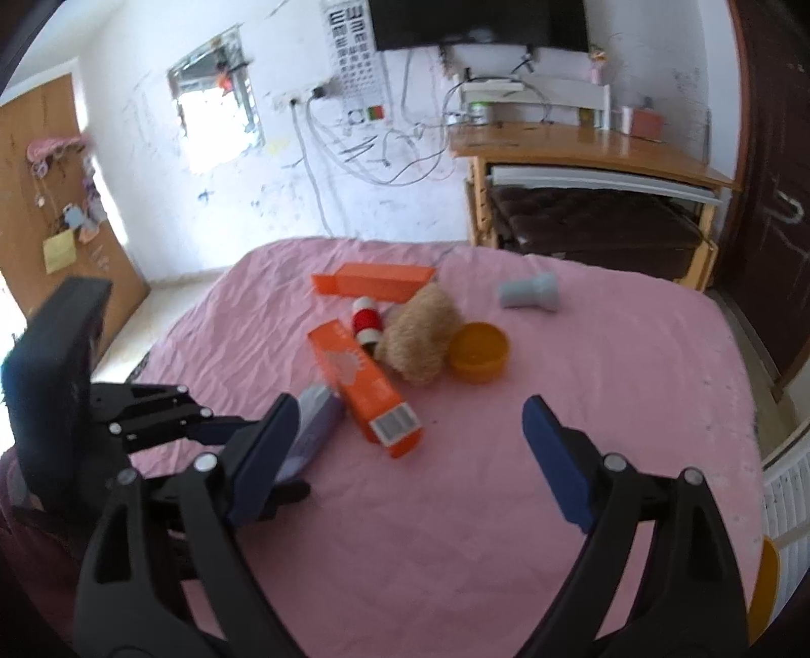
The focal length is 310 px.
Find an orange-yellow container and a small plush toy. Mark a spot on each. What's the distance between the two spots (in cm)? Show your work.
Orange-yellow container: pixel (479, 348), depth ≈ 19.9 cm
Small plush toy: pixel (420, 330), depth ≈ 18.4 cm
Gap across the image ≈ 4.1 cm
Depth gap = 19.9 - 18.4 = 1.5 cm
Total distance = sqrt(gap across the image^2 + depth gap^2) = sqrt(4.1^2 + 1.5^2) = 4.4 cm
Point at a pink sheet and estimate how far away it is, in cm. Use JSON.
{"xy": [445, 551], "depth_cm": 12.0}
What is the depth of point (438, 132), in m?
1.29
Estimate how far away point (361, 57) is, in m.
1.06
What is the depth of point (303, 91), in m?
1.19
